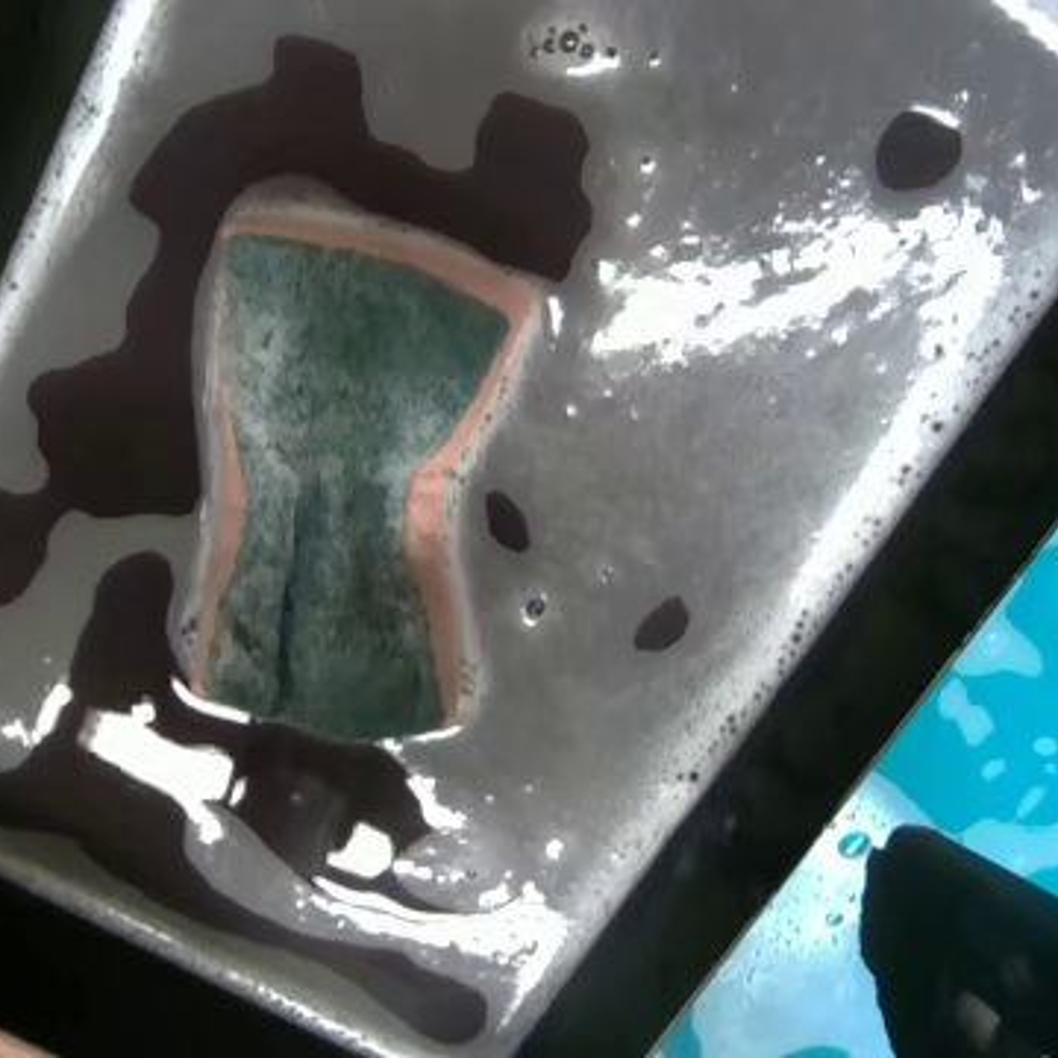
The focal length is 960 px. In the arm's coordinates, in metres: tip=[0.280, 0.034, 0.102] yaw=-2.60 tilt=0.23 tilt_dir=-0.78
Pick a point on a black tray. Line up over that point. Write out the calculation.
Black tray: pixel (433, 985)
Where the gripper would land: (429, 612)
Gap right in the image ≈ 0.001 m
Gap up in the image ≈ -0.097 m
Image right, in the arm's axes = (cos(yaw), sin(yaw)) = (cos(-2.60), sin(-2.60)) = (-0.857, -0.516)
Image up, in the arm's axes = (-sin(yaw), cos(yaw)) = (0.516, -0.857)
Move = gap right × image right + gap up × image up = 0.001 × (-0.857, -0.516) + (-0.097) × (0.516, -0.857) = (-0.051, 0.083) m
Target = tip + move = (0.280, 0.034) + (-0.051, 0.083) = (0.229, 0.117) m
Distance to move = √((-0.051)² + 0.083²) = 0.097 m
Lined up before moving (within 0.02 m)? 0.097 ≥ 0.02, so no
